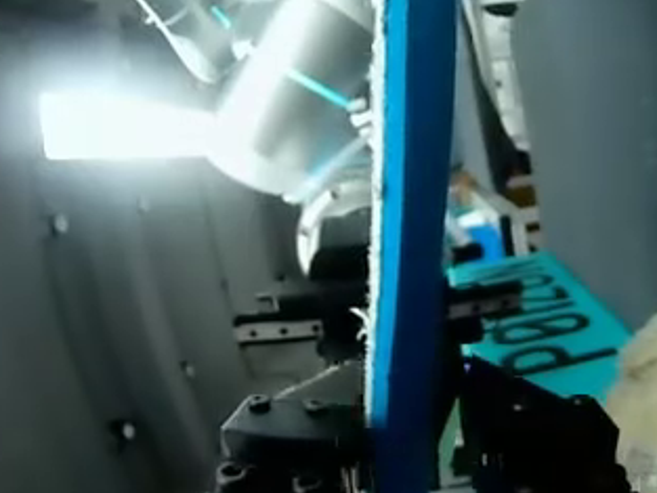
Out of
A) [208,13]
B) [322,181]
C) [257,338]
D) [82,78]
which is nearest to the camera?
[257,338]

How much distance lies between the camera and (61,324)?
8.172 ft

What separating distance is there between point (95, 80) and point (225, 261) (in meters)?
2.30

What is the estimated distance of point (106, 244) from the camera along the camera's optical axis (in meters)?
2.94

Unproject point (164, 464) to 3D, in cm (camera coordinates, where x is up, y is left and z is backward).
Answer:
(-179.0, 142.1, -318.6)

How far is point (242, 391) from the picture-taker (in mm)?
4518

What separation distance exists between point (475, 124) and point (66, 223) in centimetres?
259.4

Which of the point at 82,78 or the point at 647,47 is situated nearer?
the point at 647,47

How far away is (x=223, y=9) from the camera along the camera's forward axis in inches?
22.85

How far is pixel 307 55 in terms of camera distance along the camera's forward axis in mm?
305

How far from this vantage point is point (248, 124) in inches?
12.92

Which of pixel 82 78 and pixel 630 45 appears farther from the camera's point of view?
pixel 82 78

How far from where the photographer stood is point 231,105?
33.3 cm

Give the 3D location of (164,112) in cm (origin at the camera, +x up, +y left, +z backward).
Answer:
(79.7, 105.0, -255.5)

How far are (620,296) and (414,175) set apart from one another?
1.283ft

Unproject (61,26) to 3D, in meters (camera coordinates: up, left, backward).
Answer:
(1.359, 1.867, -2.306)

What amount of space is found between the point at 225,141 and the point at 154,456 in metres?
3.55

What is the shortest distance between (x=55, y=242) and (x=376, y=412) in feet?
9.89

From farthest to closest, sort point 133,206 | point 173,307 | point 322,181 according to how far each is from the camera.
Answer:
point 173,307
point 133,206
point 322,181

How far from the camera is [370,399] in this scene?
0.07m

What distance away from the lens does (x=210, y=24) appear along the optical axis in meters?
0.58

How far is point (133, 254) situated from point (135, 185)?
1.746 feet

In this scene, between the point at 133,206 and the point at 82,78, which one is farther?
the point at 133,206
